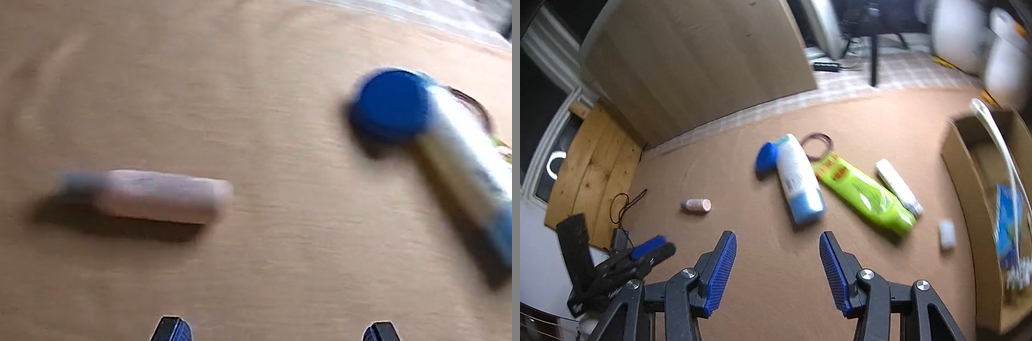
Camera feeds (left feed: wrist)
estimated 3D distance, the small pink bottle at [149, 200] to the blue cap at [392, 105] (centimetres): 15.8
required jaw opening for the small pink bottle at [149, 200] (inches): 0.8
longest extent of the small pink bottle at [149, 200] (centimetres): 7.5
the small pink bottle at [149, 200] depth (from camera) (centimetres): 19.9
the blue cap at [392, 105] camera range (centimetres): 28.1
